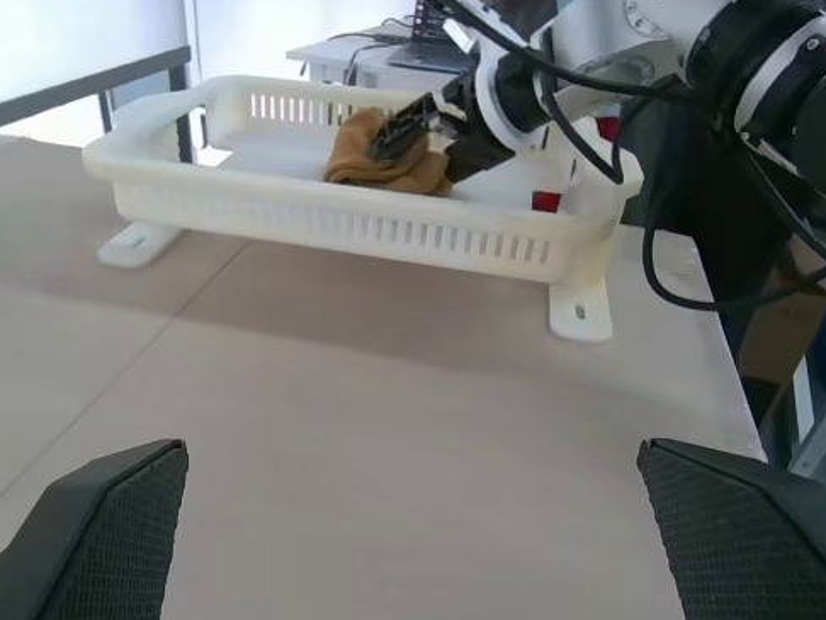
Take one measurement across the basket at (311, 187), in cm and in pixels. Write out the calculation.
Real size: about 34.6 cm
Opposite edges: (84, 150), (612, 236)
Size in the image = sqrt((612 - 84)^2 + (236 - 150)^2) = 535 px
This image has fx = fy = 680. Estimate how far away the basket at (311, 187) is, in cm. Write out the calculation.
Depth = focal length * real size / size in the image = 680 * 34.6 / 535 = 44.0 cm
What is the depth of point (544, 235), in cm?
39.0
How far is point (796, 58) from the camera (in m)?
0.305
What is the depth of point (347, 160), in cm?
50.3
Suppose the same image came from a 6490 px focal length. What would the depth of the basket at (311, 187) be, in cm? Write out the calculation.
Depth = focal length * real size / size in the image = 6490 * 34.6 / 535 = 419.7 cm
